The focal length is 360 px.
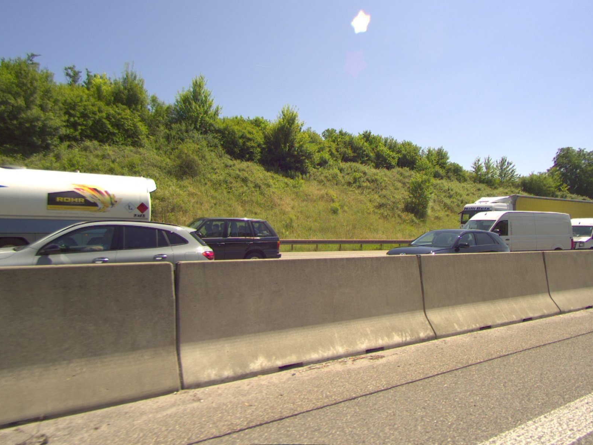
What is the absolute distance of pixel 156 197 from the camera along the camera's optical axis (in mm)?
13631

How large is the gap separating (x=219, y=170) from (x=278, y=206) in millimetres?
6618

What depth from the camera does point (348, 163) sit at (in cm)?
4473

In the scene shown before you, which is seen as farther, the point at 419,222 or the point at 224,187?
the point at 419,222

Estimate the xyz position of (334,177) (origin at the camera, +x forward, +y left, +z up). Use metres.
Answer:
(41.37, -4.34, 4.88)

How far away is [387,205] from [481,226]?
2108cm

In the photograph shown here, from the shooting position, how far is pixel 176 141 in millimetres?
34043

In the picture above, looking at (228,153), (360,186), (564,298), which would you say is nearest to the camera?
(564,298)

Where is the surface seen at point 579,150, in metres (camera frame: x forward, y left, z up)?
(73.98, -56.51, 13.77)

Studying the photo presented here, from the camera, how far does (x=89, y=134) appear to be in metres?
30.1

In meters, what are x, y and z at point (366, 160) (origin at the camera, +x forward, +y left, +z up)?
(48.72, -9.24, 7.92)

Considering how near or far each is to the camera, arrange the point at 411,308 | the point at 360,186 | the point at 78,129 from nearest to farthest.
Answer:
1. the point at 411,308
2. the point at 78,129
3. the point at 360,186

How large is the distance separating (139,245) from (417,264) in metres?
4.48

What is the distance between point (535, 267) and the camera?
7.05 metres

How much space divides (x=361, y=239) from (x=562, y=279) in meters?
19.5

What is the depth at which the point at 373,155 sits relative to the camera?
50198 millimetres

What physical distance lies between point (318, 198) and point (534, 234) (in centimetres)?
2089

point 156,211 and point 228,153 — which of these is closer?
point 156,211

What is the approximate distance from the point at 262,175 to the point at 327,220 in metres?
7.83

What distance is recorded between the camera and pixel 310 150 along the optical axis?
145 feet

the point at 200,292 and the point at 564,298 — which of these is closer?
the point at 200,292

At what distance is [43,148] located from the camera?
27.0 meters

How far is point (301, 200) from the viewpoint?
113ft
